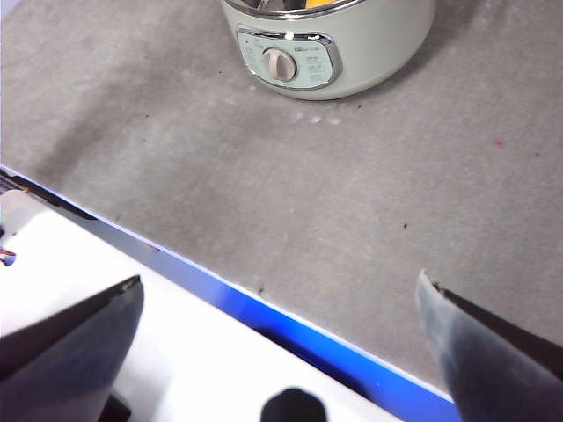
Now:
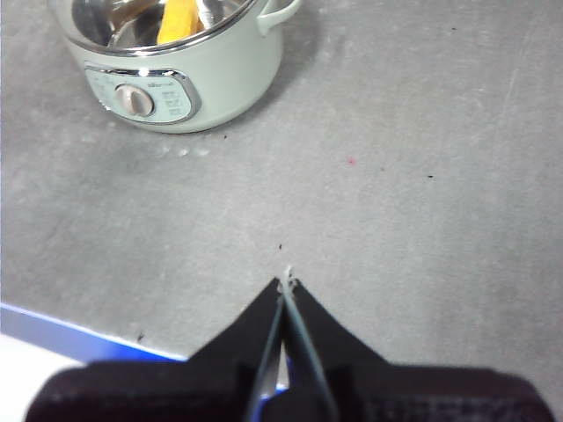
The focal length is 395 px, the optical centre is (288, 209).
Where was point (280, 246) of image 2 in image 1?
[405, 225]
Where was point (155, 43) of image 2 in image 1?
[303, 6]
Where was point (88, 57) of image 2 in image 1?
[241, 20]
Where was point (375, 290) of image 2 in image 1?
[509, 288]
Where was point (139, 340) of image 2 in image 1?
[259, 293]
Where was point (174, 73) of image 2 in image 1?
[321, 37]
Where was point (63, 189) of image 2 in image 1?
[206, 145]
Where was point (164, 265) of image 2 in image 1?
[287, 227]
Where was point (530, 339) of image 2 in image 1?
out of view
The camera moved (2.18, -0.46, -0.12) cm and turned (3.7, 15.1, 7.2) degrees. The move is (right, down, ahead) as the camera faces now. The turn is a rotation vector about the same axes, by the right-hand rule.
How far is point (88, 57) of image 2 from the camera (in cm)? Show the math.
Same point in image 1: (241, 20)
Lens distortion: small
Corrected for the turn = (241, 20) rotated by (-3.7, -15.1, -7.2) degrees = (109, 52)
Shift in x = 109 - 88 = 21 px
Pixels from centre = 109 - 288 = -179 px
Depth = (focal length · move right - pixels from centre · move ahead) / shift = (395 · 2.18 - (-179) · (-0.12)) / 21 = (861.1 - 21.48) / 21 = 839.62 / 21 = 40.0 cm
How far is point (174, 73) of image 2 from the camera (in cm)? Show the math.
Same point in image 1: (321, 37)
Lens distortion: small
Corrected for the turn = (321, 37) rotated by (-3.7, -15.1, -7.2) degrees = (196, 67)
Shift in x = 196 - 174 = 22 px
Pixels from centre = 196 - 288 = -92 px
Depth = (focal length · move right - pixels from centre · move ahead) / shift = (395 · 2.18 - (-92) · (-0.12)) / 22 = (861.1 - 11.04) / 22 = 850.06 / 22 = 38.6 cm
